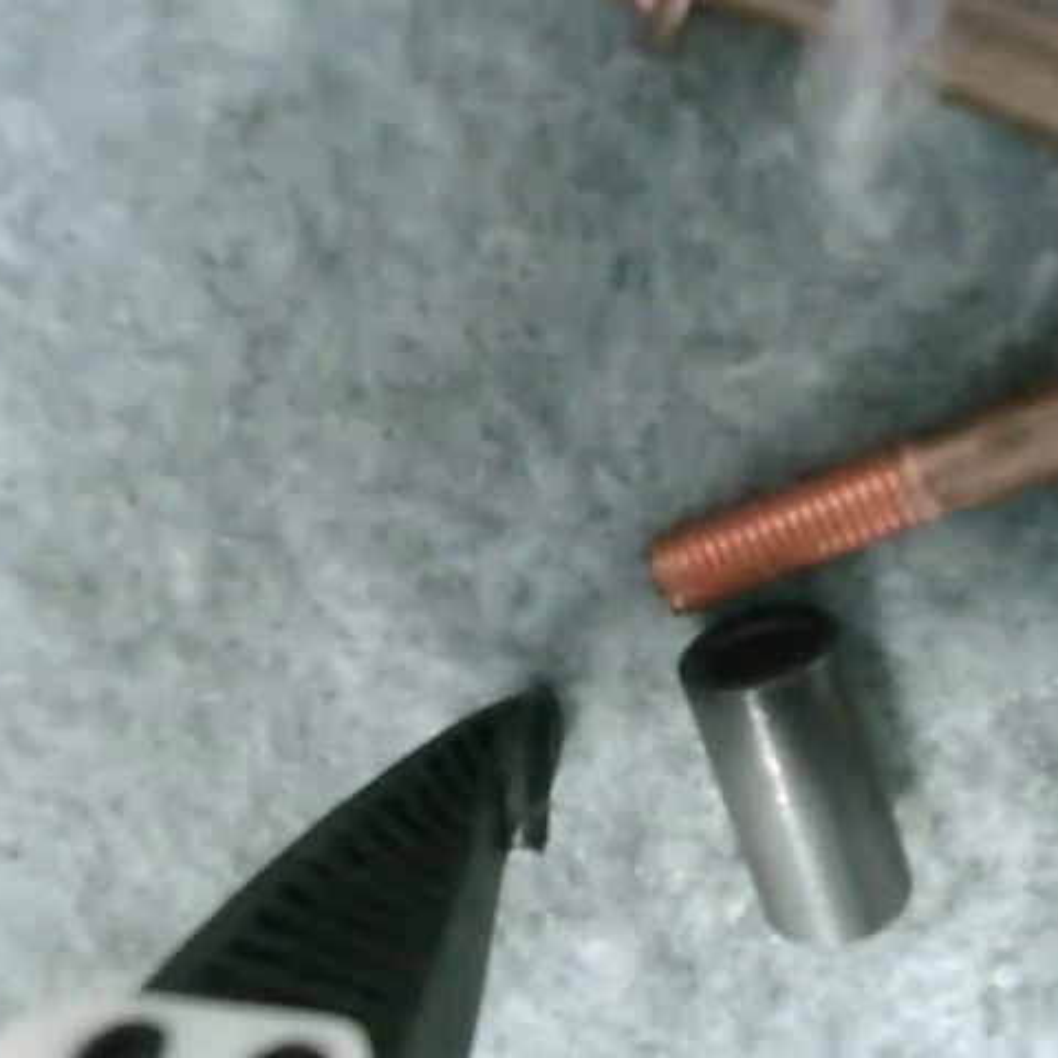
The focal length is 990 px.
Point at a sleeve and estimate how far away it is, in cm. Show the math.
Location: (792, 772)
Edge pixels: (746, 610), (843, 942)
Apparent size = √((843 - 746)² + (942 - 610)²) = 346 px
Real size ≈ 4.1 cm
Depth = focal length · real size / apparent size = 990 · 4.1 / 346 = 11.7 cm
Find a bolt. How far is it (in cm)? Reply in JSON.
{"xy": [951, 483], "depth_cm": 10.5}
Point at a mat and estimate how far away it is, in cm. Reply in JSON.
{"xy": [225, 331], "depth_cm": 10.8}
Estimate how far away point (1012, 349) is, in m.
0.11
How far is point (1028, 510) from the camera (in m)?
0.11
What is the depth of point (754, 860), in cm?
11.8
